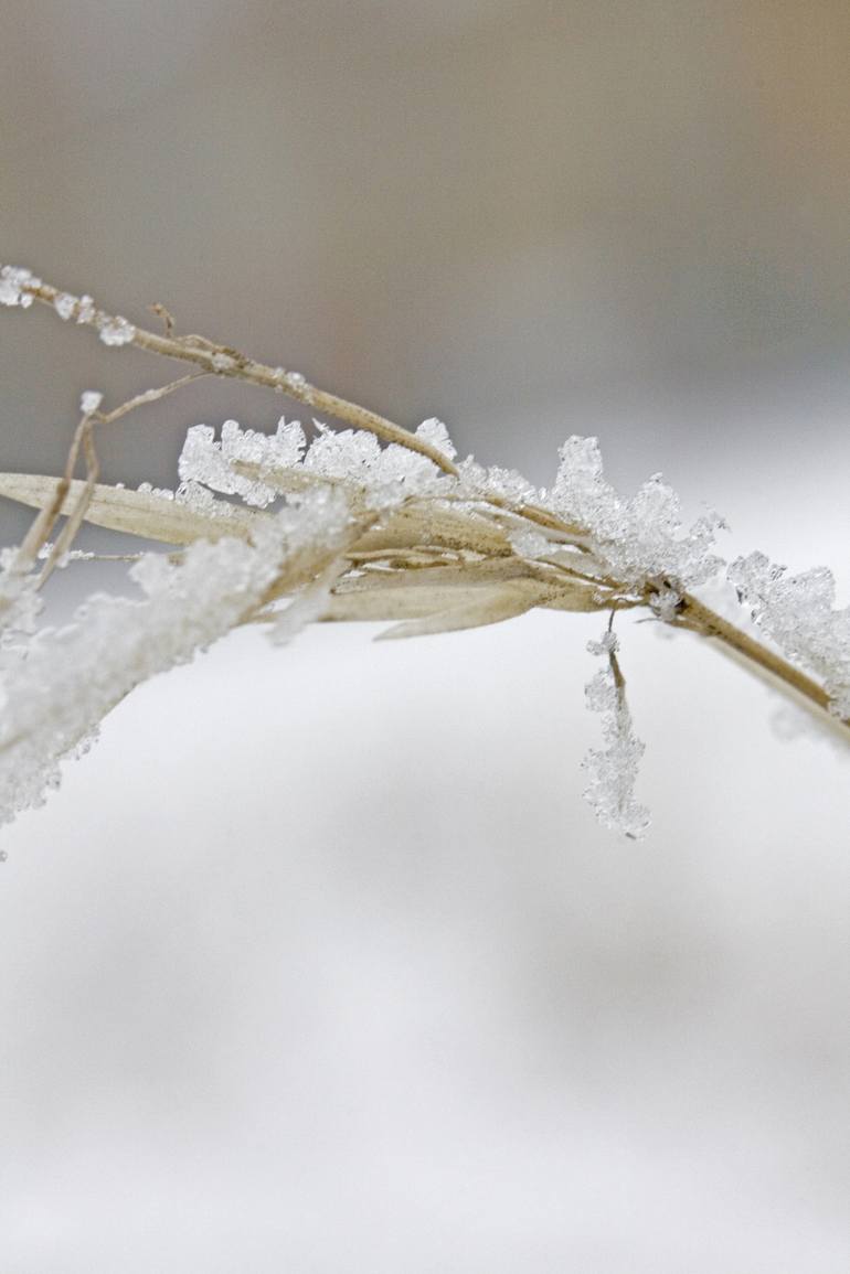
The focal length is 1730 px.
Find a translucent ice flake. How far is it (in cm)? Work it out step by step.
Location: (616, 749)
Edge pixels: (603, 634), (620, 831)
Span in pixels = sqrt((620 - 603)^2 + (831 - 634)^2) = 198 px
Real span ≈ 1.2 cm
Distance from the camera = focal length * real span / span in pixels = 1730 * 1.2 / 198 = 10.5 cm
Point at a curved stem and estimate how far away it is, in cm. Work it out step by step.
Location: (263, 375)
Edge pixels: (30, 287), (454, 467)
Span in pixels = sqrt((454 - 30)^2 + (467 - 287)^2) = 461 px
Real span ≈ 2.4 cm
Distance from the camera = focal length * real span / span in pixels = 1730 * 2.4 / 461 = 9.0 cm
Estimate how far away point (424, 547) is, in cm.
9.6
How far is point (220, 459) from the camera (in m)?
0.103
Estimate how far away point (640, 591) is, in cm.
9.7
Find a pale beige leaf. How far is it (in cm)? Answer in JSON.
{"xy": [475, 610], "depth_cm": 9.7}
